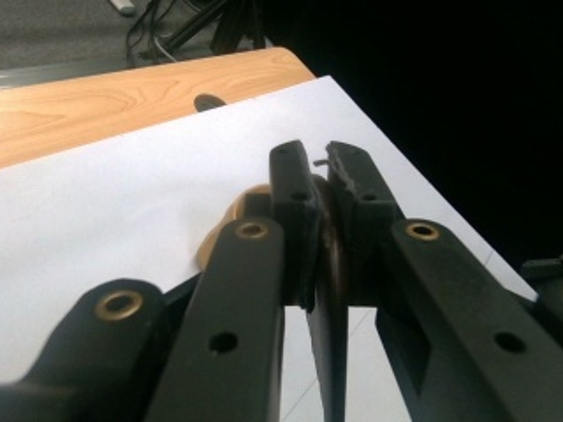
### Is point (372, 150) further back in the scene than point (85, 210)? Format: JSON
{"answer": true}

### From this vantage point, how far off is point (134, 39)? In centimeters, please. No need to be exact. Format: JSON
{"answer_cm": 142}

### Depth of point (111, 217) from the viewer? In centimeters, please. No need to be exact. Format: JSON
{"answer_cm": 33}

### Depth to point (329, 336), please. In centimeters, please. No need to be exact. Format: JSON
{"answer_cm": 9}

### I need to know which of point (106, 224) and point (236, 25) is farther from the camera. Format: JSON
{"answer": "point (236, 25)"}

